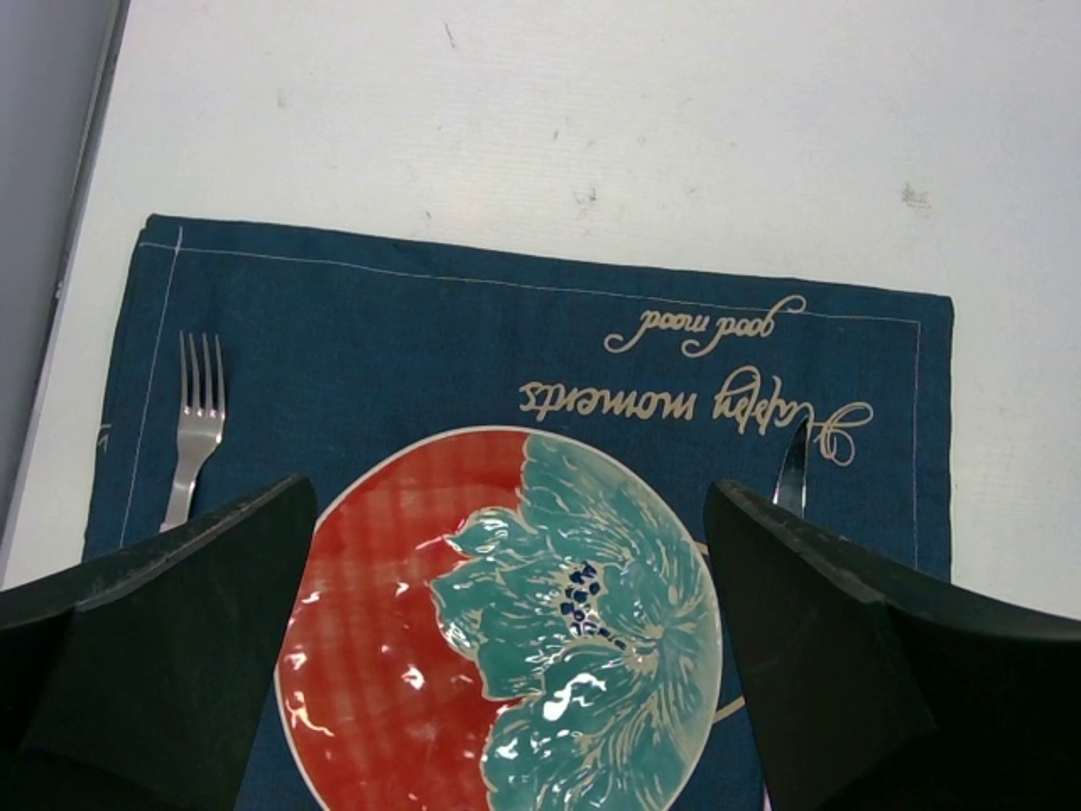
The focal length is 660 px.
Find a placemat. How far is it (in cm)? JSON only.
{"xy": [424, 338], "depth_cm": 36.2}
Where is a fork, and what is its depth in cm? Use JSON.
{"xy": [191, 424], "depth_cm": 35.0}
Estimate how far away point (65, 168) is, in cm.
39.2
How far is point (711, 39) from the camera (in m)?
0.400
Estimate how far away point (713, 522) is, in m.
0.142
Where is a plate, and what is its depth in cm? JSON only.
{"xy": [509, 642], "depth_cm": 33.1}
